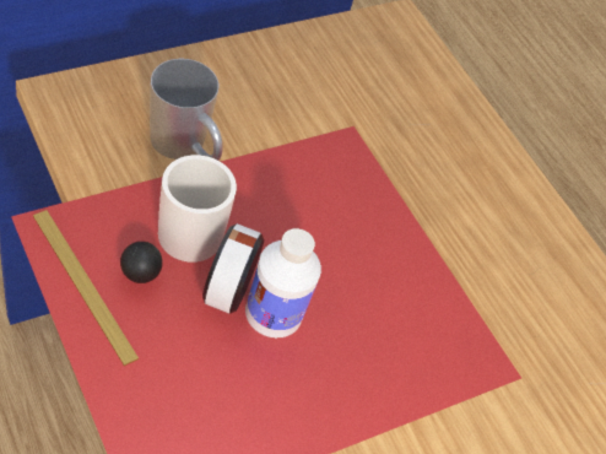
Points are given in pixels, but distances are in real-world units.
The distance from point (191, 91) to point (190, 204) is 14 centimeters.
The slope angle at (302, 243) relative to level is 0°.
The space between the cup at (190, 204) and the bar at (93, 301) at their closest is 9 centimeters.
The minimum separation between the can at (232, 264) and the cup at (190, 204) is 1 centimeter.
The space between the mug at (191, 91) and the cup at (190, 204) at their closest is 4 centimeters.
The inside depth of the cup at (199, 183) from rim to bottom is 8 centimeters.
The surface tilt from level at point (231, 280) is 50°.
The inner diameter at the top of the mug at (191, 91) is 7 centimeters.
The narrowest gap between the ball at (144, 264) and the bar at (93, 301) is 3 centimeters.
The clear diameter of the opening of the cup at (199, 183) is 6 centimeters.
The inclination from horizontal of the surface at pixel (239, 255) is 16°.
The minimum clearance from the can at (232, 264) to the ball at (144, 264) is 5 centimeters.
